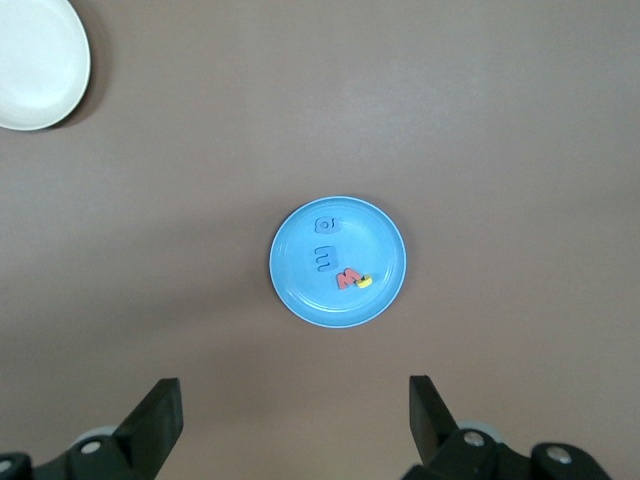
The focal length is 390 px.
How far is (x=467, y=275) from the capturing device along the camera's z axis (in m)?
0.59

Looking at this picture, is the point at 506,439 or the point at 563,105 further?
the point at 506,439

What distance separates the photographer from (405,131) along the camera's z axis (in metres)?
0.55

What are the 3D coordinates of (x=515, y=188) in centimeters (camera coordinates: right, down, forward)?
(28.2, -7.8, 56.2)

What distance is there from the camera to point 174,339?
0.61 m

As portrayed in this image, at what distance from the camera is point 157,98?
0.54m

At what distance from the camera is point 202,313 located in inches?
23.68

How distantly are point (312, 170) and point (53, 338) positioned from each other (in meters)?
0.49

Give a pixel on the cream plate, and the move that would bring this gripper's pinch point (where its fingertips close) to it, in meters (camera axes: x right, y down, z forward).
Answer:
[35, 59], offset (-0.376, -0.306, 0.354)

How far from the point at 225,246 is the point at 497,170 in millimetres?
414

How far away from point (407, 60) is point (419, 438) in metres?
0.51

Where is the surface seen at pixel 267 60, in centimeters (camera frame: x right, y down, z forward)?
(-7.5, -24.7, 52.6)

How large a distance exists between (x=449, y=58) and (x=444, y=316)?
0.38 m

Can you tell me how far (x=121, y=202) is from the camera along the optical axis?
1.853 ft

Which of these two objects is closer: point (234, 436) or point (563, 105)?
point (563, 105)

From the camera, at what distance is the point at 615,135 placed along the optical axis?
54.6cm

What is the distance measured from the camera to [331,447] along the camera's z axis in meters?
0.65

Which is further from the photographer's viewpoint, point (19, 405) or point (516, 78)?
point (19, 405)
